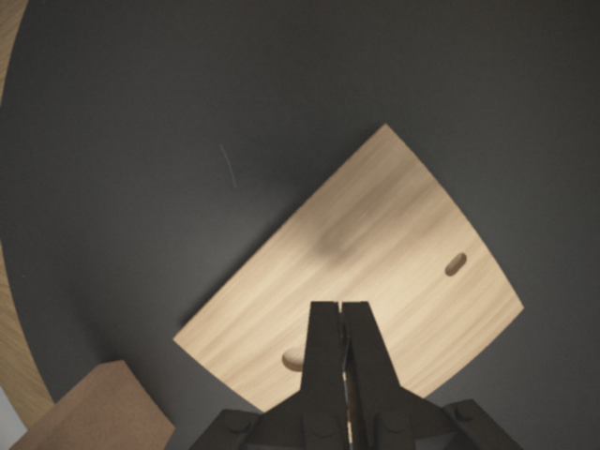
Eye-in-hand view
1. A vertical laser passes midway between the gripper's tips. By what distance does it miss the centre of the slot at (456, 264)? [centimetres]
roughly 5.6 cm
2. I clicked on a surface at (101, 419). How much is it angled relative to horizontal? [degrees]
roughly 90°
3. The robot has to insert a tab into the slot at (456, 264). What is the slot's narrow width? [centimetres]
roughly 0.7 cm
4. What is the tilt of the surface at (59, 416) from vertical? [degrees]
roughly 0°
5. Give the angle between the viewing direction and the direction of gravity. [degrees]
roughly 10°
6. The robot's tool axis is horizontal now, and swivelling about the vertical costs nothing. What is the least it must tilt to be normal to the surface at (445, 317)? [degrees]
roughly 90°
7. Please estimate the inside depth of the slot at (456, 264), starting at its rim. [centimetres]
roughly 0.5 cm
